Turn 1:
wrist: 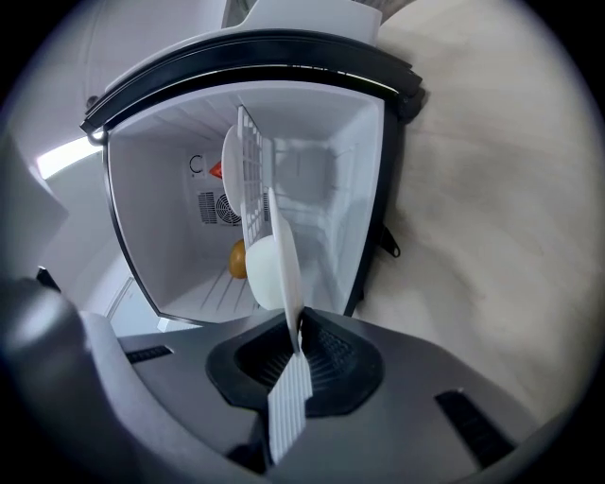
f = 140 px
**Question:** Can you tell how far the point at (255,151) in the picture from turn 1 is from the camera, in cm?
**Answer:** Looks like 23.9 cm.

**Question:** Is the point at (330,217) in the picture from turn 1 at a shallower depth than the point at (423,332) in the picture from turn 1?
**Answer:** nope

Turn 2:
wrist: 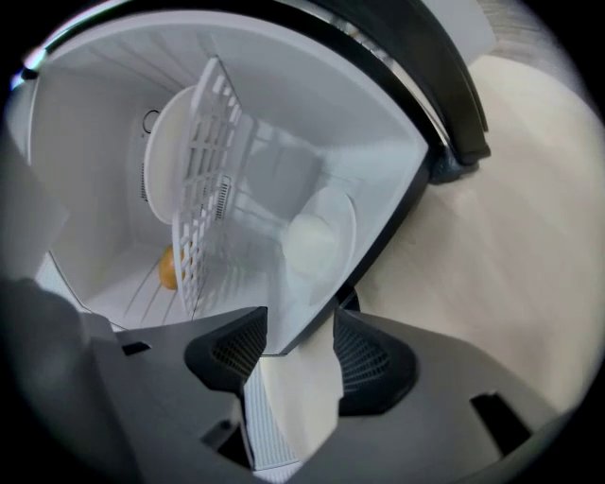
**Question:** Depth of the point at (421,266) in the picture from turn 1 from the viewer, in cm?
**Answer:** It's about 14.6 cm away.

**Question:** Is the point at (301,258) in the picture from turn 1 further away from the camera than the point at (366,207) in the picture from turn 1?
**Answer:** yep

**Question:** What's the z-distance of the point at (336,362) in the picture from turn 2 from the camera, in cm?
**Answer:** About 17.9 cm from the camera.

